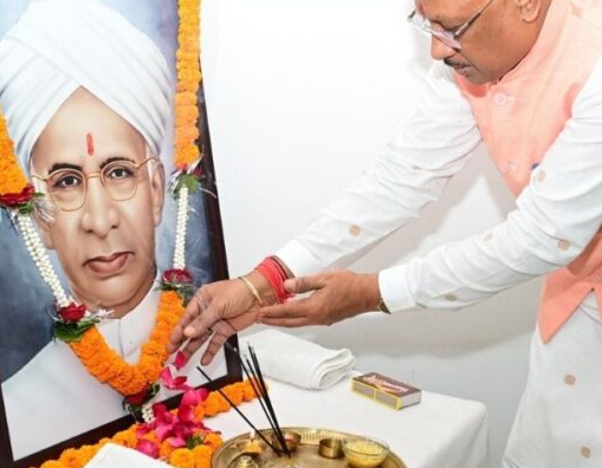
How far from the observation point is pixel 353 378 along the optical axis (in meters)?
2.34

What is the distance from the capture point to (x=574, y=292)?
78.5 inches

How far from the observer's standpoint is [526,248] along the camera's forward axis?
1.80 meters

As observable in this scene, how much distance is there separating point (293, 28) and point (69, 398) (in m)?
1.47

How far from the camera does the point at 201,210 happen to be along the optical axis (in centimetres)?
217

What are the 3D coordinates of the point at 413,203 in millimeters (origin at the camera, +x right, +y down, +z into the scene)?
(275, -74, 2284)

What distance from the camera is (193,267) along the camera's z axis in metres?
2.14

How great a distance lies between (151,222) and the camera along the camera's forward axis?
6.68ft

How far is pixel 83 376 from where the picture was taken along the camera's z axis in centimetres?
186

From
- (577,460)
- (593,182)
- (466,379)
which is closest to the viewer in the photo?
(593,182)

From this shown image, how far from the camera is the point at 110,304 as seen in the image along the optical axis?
194 cm

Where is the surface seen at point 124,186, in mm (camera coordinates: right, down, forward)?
(-371, -101, 1965)

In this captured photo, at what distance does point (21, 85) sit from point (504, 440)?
2177mm

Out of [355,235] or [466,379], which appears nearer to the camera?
[355,235]

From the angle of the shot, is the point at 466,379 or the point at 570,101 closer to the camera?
the point at 570,101

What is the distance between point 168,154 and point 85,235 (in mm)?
316

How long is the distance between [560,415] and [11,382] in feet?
3.74

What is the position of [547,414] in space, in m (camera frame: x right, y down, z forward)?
(0.54, 0.40, 2.07)

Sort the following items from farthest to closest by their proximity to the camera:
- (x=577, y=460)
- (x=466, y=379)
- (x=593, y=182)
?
1. (x=466, y=379)
2. (x=577, y=460)
3. (x=593, y=182)

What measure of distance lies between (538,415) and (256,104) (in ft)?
4.36

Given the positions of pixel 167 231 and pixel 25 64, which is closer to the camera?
pixel 25 64

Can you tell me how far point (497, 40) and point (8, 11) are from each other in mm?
925

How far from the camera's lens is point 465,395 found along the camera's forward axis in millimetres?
3175
